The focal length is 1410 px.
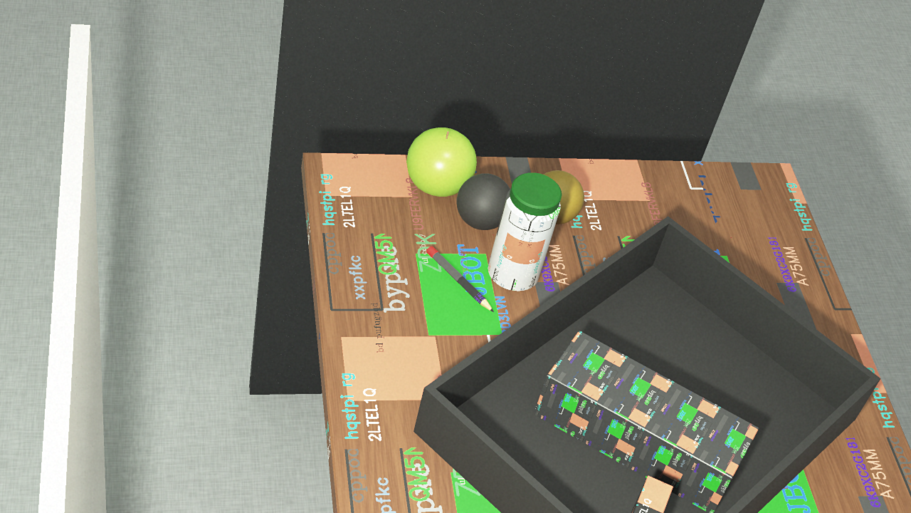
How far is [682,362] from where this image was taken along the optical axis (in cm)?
158.1

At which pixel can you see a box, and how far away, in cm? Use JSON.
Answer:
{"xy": [645, 420], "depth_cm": 142.8}

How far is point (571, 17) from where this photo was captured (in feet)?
6.342

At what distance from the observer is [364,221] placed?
5.426 ft

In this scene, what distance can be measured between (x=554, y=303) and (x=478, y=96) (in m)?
0.581

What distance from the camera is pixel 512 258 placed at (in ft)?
5.166

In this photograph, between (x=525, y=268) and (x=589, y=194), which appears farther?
(x=589, y=194)

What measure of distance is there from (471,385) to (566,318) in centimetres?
15.5

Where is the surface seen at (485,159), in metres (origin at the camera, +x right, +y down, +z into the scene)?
(0.038, -0.120, 1.760)

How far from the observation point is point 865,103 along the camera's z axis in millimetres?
3316

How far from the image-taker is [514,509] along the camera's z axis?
139.0 centimetres

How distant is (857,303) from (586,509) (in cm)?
159.7

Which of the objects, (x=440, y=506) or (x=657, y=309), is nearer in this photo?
(x=440, y=506)

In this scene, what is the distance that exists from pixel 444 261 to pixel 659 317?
0.255m

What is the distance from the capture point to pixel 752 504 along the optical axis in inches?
55.02

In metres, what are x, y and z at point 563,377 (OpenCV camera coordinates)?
(0.111, 0.124, 1.450)

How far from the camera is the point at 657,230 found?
1614mm

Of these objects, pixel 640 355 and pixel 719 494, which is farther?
pixel 640 355

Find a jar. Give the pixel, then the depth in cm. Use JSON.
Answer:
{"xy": [524, 231], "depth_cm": 154.0}
